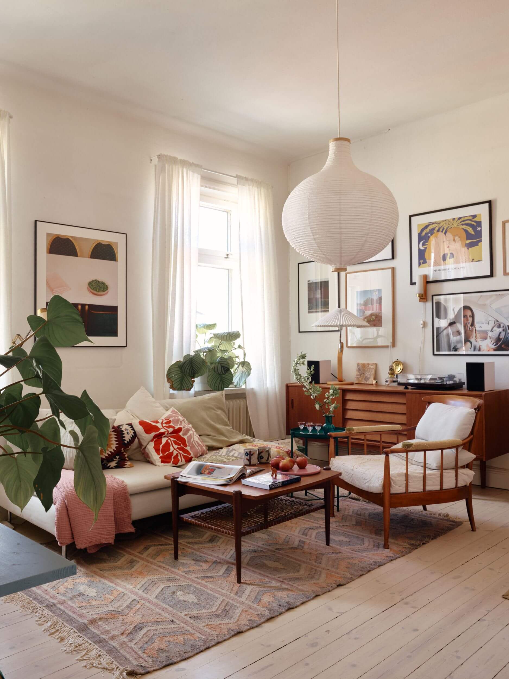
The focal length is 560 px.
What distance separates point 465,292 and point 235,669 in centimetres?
383

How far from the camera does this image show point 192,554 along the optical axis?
3.28 metres

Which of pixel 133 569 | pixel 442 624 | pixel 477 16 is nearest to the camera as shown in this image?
pixel 442 624

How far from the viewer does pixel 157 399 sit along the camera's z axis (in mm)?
4926

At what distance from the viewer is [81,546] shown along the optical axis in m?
3.06

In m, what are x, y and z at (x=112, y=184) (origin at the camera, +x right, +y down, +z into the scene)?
(-1.23, -1.34, 4.83)

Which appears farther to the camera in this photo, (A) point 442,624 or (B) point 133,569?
(B) point 133,569

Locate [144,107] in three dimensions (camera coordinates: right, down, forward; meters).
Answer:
(-0.97, -2.05, 4.94)

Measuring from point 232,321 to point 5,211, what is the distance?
2539mm

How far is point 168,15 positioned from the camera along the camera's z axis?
11.7 feet

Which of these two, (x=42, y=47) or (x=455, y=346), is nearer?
(x=42, y=47)

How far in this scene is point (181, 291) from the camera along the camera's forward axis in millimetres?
5102

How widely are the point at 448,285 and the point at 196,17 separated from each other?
9.94 feet

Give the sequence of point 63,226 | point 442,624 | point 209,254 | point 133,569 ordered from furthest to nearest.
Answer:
point 209,254 → point 63,226 → point 133,569 → point 442,624

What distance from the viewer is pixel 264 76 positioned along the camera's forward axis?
4383 mm

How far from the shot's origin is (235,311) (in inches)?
233

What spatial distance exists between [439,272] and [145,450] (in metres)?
3.06

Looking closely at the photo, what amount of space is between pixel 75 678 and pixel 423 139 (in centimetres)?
501

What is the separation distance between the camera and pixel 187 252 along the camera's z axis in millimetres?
5184

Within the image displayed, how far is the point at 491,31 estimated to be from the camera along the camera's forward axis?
3.78 metres

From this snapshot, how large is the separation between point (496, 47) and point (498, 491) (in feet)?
11.2

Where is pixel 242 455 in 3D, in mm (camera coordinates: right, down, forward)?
(-85, 850, 4078)

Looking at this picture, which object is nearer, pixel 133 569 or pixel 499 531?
pixel 133 569
